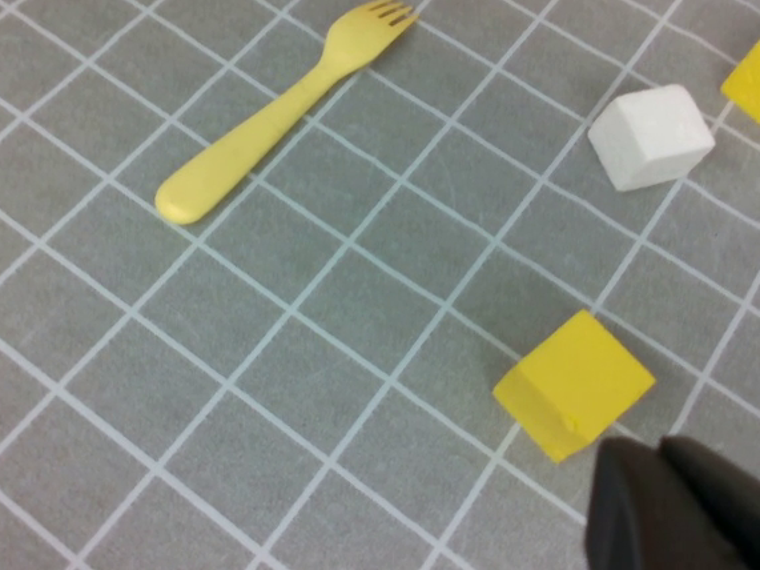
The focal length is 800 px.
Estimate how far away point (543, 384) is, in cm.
30.2
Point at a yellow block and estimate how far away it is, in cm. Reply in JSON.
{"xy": [572, 381], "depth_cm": 30.3}
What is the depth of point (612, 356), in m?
0.308
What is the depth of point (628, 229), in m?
0.380
